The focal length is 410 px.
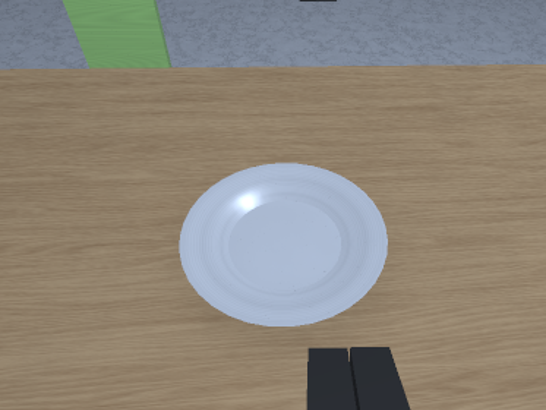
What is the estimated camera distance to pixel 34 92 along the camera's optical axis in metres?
0.486

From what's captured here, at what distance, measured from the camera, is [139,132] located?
17.04 inches

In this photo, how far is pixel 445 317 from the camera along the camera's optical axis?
27.8 centimetres

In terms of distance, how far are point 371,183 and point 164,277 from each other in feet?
0.640

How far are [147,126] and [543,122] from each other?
0.432m

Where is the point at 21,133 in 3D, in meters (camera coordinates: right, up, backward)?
(-0.245, 0.070, -0.436)

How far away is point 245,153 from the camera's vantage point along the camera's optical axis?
1.334 feet

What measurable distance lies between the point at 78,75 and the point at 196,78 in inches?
5.37

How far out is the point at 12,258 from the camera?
331mm

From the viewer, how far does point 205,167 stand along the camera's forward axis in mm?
394

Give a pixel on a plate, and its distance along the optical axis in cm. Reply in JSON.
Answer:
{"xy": [283, 245], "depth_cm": 32.3}

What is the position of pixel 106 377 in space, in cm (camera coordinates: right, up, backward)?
(-10.2, -10.7, -26.5)

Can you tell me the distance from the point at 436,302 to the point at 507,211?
0.124 meters

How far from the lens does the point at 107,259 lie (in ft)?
1.070

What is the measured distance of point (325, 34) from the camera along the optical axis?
2.475 metres
